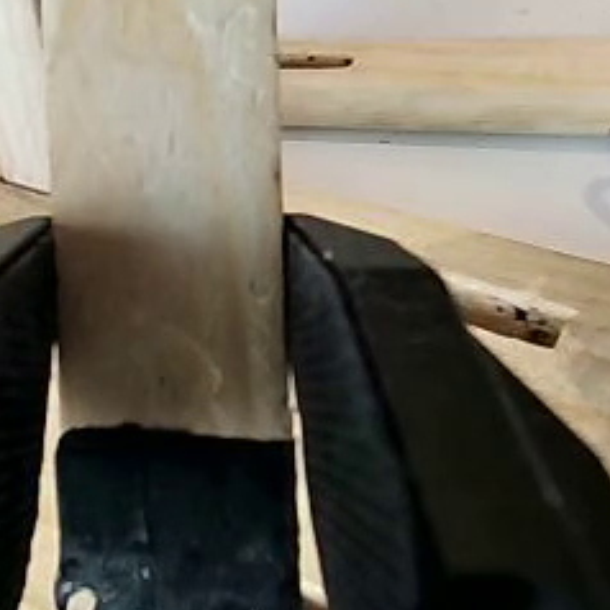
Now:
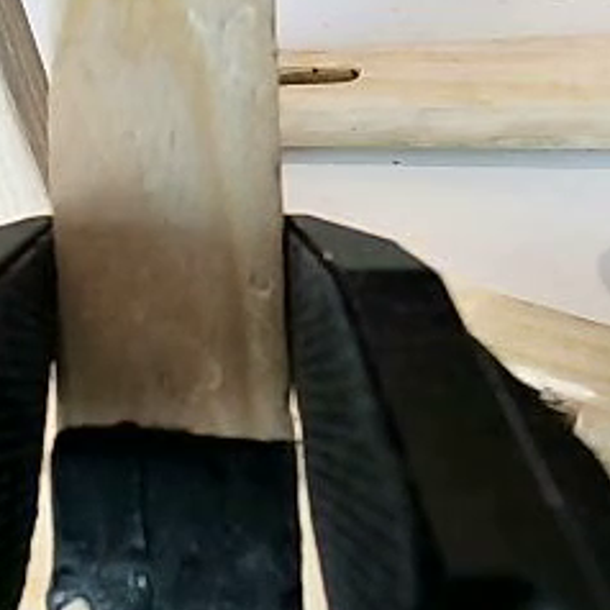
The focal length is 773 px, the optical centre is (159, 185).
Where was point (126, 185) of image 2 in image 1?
moved
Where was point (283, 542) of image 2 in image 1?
on the gripper
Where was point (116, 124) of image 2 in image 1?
moved
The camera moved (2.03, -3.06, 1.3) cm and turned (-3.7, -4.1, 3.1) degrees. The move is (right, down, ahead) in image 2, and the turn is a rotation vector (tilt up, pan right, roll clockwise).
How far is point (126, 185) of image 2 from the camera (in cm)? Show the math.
Match in image 1: it moved, so can't triangulate
Depth by eye ≈ 9.4 cm
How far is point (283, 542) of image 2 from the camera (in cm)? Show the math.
Match in image 1: it moves with the camera, so can't triangulate
Depth by eye ≈ 8.8 cm
